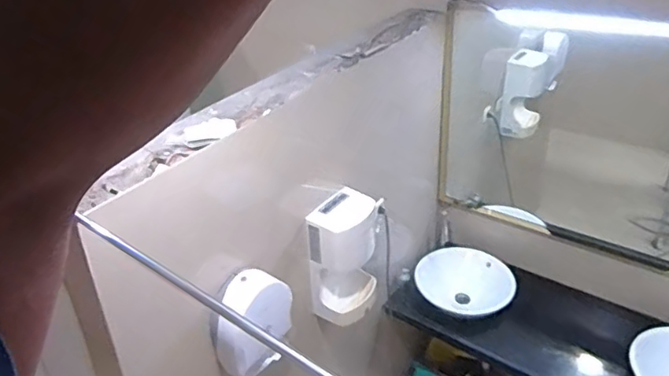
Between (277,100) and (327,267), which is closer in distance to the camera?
(277,100)

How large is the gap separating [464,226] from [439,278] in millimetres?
300

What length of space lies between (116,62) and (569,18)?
2247 mm

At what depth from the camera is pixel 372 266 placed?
2.41 meters

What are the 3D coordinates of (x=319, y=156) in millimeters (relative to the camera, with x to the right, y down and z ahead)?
(-54, -115, 1985)

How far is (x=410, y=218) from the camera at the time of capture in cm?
257.0

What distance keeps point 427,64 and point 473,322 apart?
112.8 cm

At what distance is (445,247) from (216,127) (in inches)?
62.54

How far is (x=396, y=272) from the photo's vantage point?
254.4cm

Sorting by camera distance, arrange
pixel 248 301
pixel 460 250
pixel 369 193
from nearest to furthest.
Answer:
pixel 248 301 → pixel 369 193 → pixel 460 250

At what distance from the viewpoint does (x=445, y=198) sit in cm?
280.8

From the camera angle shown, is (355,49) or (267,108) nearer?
(267,108)

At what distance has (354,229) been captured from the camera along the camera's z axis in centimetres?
195.4

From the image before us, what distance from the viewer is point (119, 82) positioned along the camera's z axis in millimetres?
197

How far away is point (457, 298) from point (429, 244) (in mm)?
283

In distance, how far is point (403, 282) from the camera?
2.58 m

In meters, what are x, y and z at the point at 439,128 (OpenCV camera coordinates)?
(0.469, -0.272, 2.559)

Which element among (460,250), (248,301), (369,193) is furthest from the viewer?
(460,250)

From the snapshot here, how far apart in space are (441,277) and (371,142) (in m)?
0.94

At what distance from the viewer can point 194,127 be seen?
153.3 centimetres

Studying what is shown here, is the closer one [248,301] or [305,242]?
[248,301]

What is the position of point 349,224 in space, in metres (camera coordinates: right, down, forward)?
(0.049, 0.124, 1.963)

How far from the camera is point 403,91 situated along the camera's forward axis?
7.275 feet
